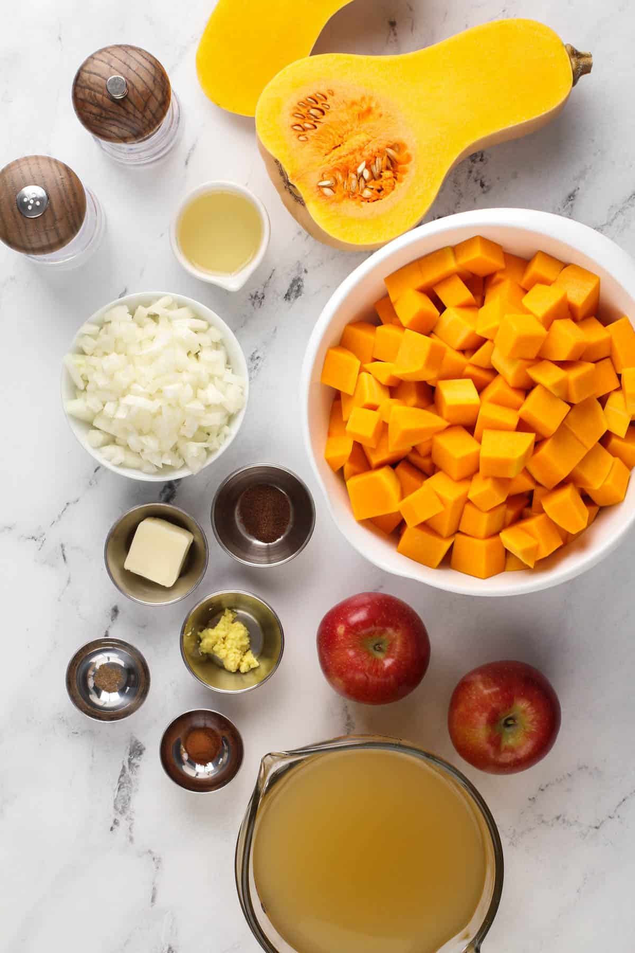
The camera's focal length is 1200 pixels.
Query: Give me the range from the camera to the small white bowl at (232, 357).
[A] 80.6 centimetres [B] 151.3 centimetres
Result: [A] 80.6 centimetres
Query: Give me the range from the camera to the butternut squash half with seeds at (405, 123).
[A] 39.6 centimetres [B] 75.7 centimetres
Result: [B] 75.7 centimetres
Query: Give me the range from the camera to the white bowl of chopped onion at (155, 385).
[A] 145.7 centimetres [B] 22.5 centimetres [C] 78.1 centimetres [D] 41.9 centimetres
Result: [C] 78.1 centimetres
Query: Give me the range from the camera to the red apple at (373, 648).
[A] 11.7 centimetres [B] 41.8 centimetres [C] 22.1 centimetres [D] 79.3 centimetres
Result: [D] 79.3 centimetres
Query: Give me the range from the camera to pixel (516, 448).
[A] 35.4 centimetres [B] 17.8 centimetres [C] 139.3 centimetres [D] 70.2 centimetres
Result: [D] 70.2 centimetres
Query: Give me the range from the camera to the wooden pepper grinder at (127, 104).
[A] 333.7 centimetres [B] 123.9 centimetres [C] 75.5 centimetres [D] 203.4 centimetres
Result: [C] 75.5 centimetres
